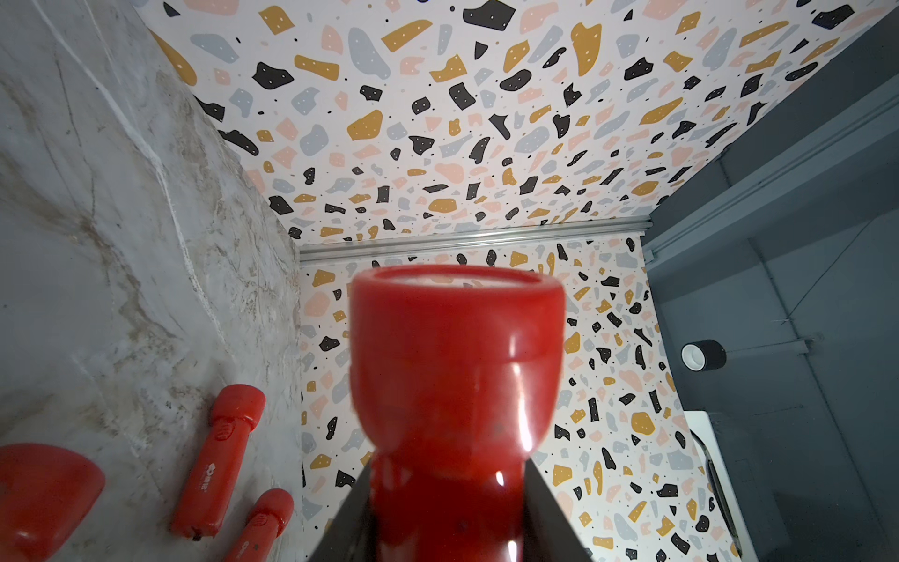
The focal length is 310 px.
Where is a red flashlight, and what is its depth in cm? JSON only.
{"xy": [239, 406], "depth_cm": 31.5}
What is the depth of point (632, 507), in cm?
73.0
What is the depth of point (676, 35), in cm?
42.5
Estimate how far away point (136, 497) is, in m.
0.223
